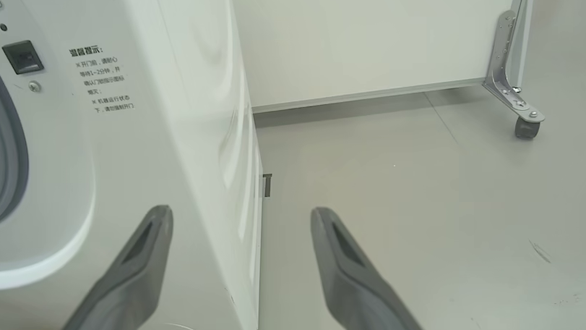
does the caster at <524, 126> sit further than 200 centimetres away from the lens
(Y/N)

N.

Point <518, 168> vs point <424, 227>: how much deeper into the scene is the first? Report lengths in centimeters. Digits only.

10.5

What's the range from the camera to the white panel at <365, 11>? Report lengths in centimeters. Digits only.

80.7

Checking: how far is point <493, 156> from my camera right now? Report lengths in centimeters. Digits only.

82.1

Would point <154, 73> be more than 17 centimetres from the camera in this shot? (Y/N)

Y.

